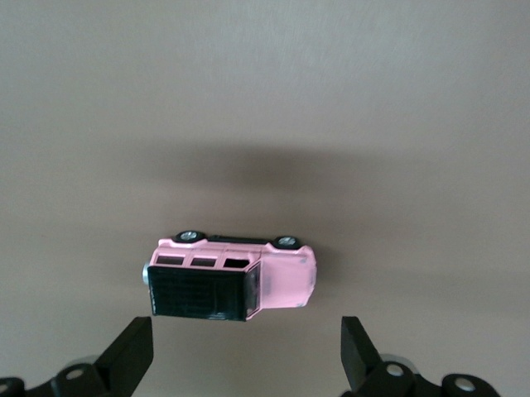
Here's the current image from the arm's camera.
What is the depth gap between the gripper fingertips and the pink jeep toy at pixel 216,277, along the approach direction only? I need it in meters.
about 0.061 meters
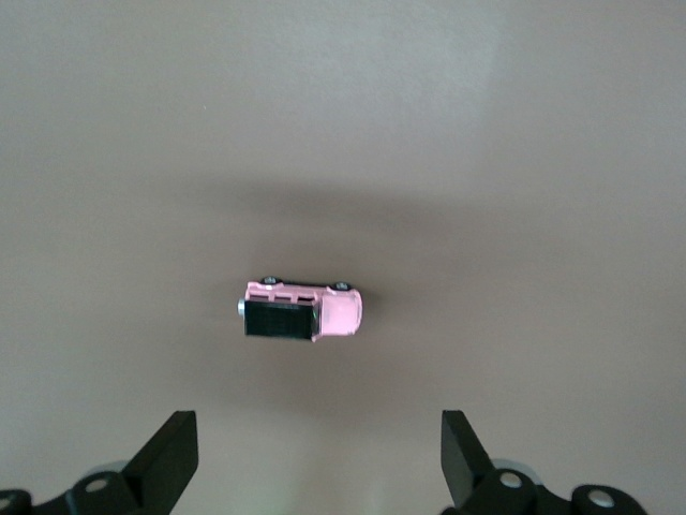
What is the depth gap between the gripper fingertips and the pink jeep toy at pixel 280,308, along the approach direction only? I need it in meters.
about 0.261 meters
